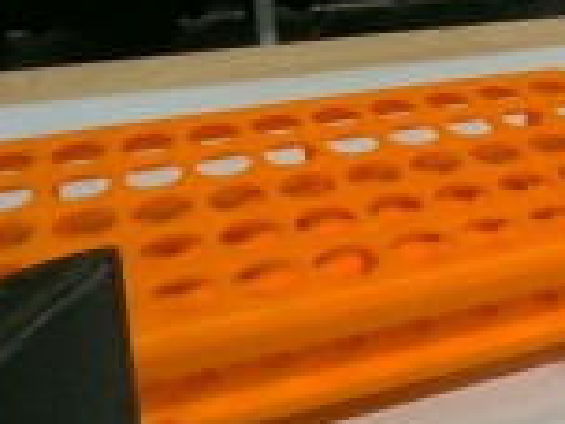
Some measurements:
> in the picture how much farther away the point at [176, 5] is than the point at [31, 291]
1.633 m.
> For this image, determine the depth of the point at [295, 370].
0.228 m.
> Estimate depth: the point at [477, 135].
0.289 m.
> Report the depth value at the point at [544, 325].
0.239 m.
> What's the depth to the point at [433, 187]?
0.260 m.
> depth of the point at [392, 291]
0.220 m.
